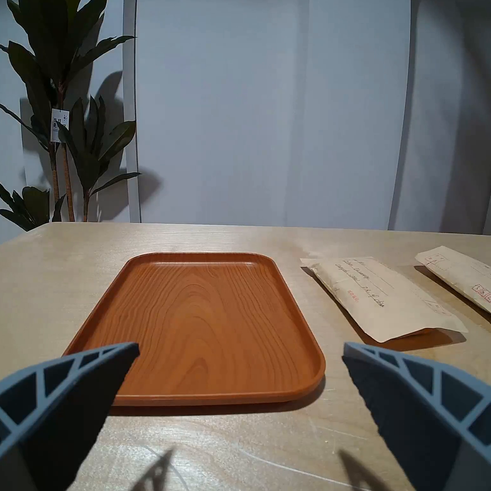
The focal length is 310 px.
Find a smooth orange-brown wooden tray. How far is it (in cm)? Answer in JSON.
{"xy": [216, 322], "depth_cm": 25.3}
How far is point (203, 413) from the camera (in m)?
0.168
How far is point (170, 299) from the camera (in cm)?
28.9
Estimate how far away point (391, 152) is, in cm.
147.2
